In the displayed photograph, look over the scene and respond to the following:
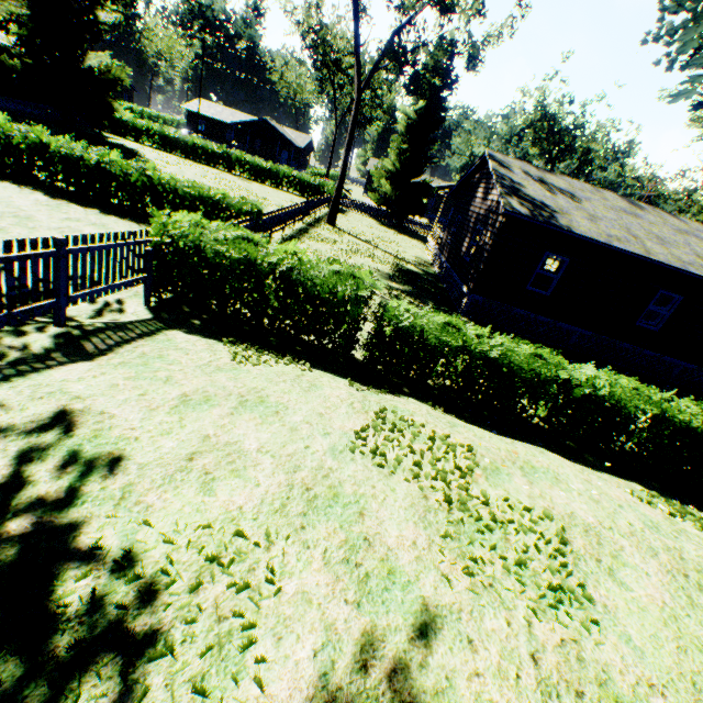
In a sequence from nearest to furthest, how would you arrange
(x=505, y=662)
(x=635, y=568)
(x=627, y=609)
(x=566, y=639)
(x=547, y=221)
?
1. (x=505, y=662)
2. (x=566, y=639)
3. (x=627, y=609)
4. (x=635, y=568)
5. (x=547, y=221)

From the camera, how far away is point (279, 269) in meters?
7.51

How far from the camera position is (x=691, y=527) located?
4.62 metres

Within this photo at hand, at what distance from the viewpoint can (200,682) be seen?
2.01 metres

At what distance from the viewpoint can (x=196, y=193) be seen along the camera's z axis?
13750 mm

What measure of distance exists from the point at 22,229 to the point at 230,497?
11707mm

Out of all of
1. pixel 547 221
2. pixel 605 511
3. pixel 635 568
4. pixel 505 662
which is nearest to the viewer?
pixel 505 662

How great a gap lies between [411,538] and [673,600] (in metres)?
2.57

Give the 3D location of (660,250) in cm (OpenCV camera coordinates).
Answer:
(1169, -380, 1329)

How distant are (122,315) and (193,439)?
205 inches

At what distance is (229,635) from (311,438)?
87.9 inches

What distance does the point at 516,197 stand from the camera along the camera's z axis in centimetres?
1332

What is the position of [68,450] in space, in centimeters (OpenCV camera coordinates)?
(-270, 95, 335)

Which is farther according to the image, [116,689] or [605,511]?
[605,511]

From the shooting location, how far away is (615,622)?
2928 millimetres

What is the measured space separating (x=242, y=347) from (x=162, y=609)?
208 inches

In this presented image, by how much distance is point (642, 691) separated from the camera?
245cm

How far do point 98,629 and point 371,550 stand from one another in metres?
1.94

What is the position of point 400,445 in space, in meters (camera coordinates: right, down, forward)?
(0.64, 1.23, 4.60)

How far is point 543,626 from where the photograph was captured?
272cm

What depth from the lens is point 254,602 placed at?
2441mm

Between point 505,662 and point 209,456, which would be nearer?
point 505,662

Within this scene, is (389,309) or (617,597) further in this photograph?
(389,309)
